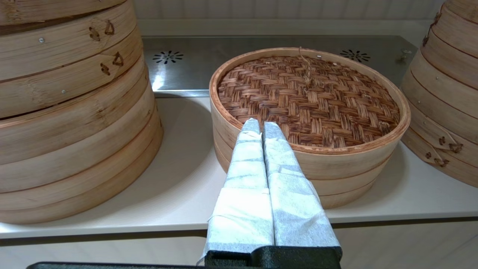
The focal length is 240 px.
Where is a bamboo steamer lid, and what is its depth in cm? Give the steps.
Pixel: (337, 107)
Edges: (210, 83), (390, 154)
Apparent size = sqrt((390 - 210)^2 + (154 - 83)^2) = 193 px
Actual size ≈ 25.8 cm
Depth = focal length * actual size / apparent size = 240 * 25.8 / 193 = 32.1 cm
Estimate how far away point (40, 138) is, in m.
0.24
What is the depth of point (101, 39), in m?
0.25
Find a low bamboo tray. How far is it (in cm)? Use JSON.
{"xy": [342, 168], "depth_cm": 28.1}
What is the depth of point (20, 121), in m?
0.22
